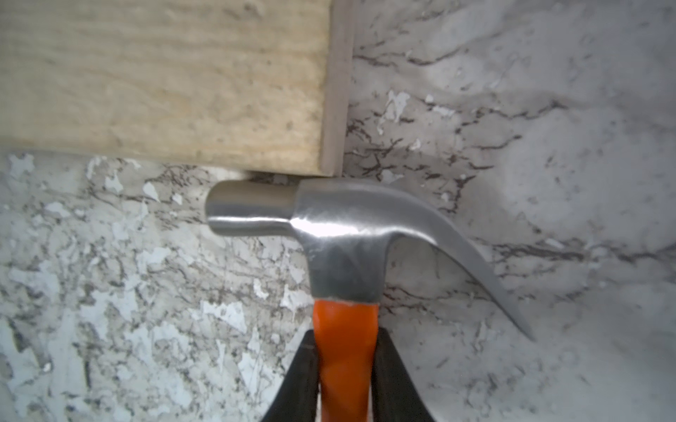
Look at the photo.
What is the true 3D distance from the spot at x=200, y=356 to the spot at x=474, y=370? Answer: 0.119 meters
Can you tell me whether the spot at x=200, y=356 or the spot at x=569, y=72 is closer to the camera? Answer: The spot at x=569, y=72
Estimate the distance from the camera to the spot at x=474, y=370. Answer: 0.093 meters
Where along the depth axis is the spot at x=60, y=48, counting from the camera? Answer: 0.062 meters
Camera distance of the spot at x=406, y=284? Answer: 0.094 meters
